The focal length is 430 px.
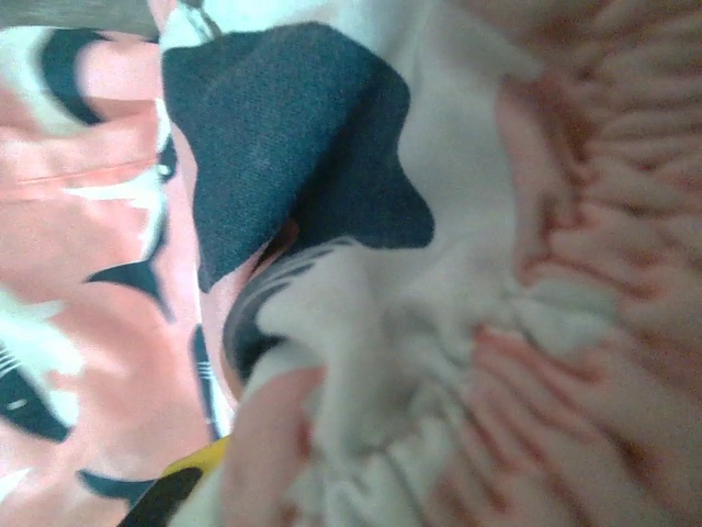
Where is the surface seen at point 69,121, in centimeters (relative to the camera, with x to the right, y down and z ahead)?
(-14.2, -6.9, 21.1)

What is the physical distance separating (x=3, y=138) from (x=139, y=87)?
0.069 metres

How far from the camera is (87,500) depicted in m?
0.223

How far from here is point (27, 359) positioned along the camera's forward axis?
0.217 meters

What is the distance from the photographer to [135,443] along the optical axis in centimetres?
22.5

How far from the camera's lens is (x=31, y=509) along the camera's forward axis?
0.220 m

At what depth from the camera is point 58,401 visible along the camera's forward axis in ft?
0.721

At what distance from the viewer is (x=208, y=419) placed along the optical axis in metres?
0.227

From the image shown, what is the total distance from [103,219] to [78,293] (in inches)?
1.61

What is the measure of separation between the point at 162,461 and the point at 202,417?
3.1cm

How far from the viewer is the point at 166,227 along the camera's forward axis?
0.721 ft

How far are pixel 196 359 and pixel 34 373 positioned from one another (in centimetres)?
8.1

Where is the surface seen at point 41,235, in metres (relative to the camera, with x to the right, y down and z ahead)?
(-0.161, -0.012, 0.217)

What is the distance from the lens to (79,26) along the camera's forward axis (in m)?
0.217
